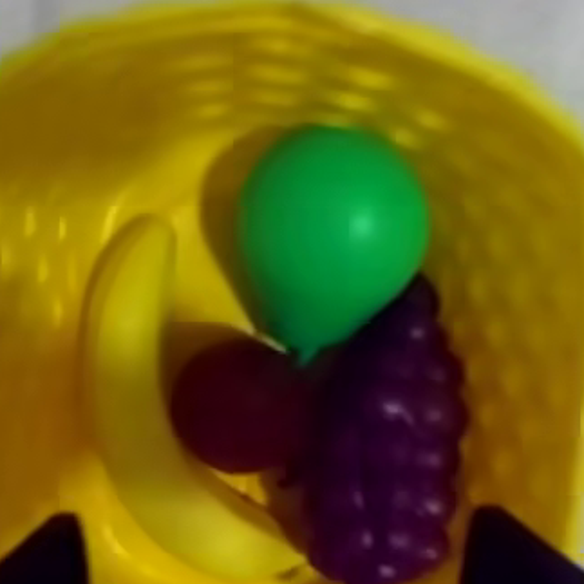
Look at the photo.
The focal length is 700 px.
Which would be the incorrect pick if the instruction was 'take the one on the left in this view', the green pear at pixel 328,237 or the small red fruit at pixel 235,404?
=> the green pear
Sweeping the curved yellow banana at pixel 120,409 farther from the green pear at pixel 328,237: fingers go on which side of the curved yellow banana at pixel 120,409, left or right, in the camera view?
=> right
Would denying that the curved yellow banana at pixel 120,409 is to the left of the small red fruit at pixel 235,404 be a mistake?
=> yes
